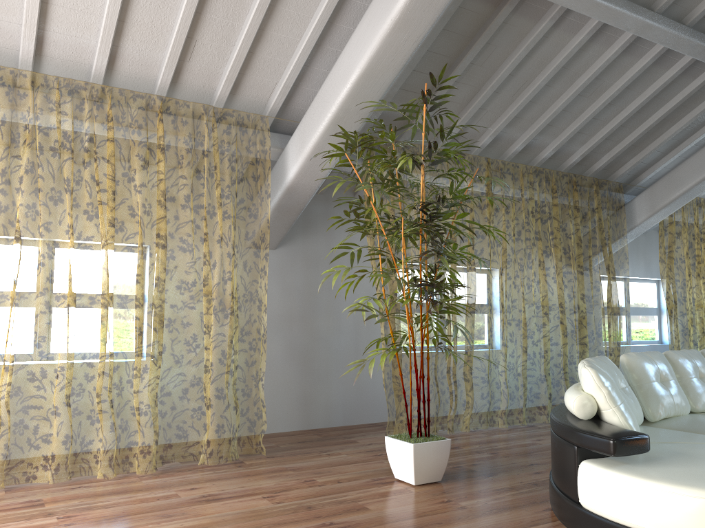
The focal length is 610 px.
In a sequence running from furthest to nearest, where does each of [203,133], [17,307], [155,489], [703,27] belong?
1. [203,133]
2. [17,307]
3. [703,27]
4. [155,489]

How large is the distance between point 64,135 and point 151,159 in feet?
4.96

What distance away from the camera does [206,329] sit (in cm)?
1607

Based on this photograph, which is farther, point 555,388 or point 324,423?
point 555,388

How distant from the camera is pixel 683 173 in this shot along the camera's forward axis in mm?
6539

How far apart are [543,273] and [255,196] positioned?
7236 millimetres

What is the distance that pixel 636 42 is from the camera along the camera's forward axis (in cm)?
515

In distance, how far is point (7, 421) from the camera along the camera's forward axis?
10.1 meters

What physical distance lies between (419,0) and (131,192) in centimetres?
859

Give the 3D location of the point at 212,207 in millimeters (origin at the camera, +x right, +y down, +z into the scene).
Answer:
(-2459, -997, 10715)

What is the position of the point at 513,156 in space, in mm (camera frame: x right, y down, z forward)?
(1604, -1075, 6092)

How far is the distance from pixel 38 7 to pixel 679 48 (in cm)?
469

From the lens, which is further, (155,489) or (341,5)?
(341,5)

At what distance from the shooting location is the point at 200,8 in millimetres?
3912

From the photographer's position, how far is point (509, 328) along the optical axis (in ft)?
31.7

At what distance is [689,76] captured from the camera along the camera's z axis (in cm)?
573

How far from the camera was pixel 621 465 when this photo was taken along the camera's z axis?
2624 mm

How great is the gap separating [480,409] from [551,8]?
21.4 ft

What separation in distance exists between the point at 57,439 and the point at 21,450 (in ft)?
2.51

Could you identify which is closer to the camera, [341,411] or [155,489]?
[155,489]

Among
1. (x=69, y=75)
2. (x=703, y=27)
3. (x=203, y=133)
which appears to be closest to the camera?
(x=69, y=75)

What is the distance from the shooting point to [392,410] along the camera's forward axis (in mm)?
8990

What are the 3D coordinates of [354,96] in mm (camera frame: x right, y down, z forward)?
(12, -1126, 4102)
